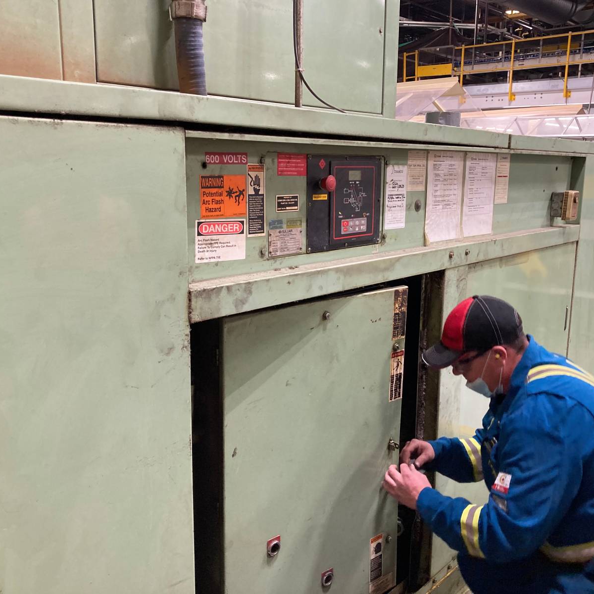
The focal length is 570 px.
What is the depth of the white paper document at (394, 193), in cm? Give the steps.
Edges: (396, 165), (394, 229)
Actual size ≈ 17.0 cm
Apparent size = √((396 - 394)² + (229 - 165)²) = 64 px
Distance from the camera = focal length × actual size / apparent size = 570 × 17.0 / 64 = 151.4 cm
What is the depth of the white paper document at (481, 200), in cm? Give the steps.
Edges: (481, 152), (476, 235)
Actual size ≈ 26.8 cm
Apparent size = √((481 - 476)² + (235 - 152)²) = 83 px
Distance from the camera = focal length × actual size / apparent size = 570 × 26.8 / 83 = 184.0 cm
